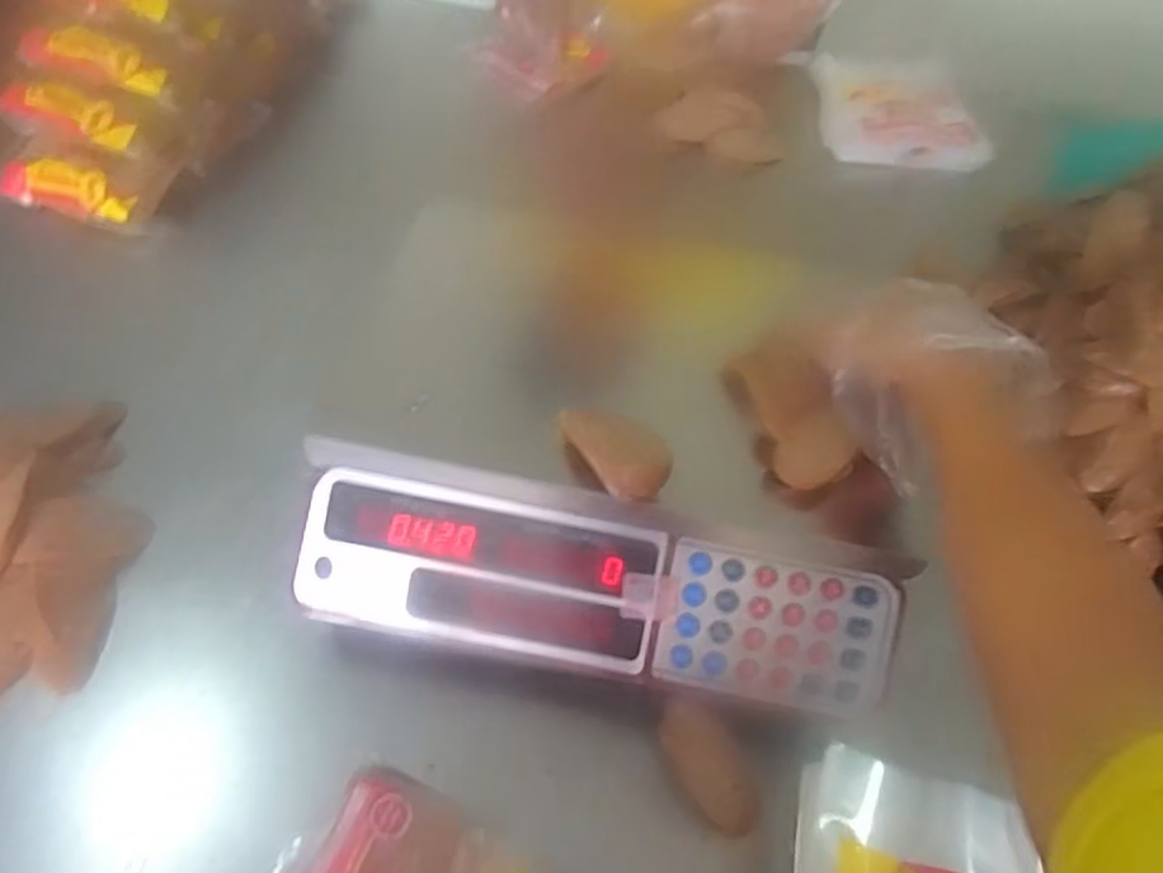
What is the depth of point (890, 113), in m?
0.900
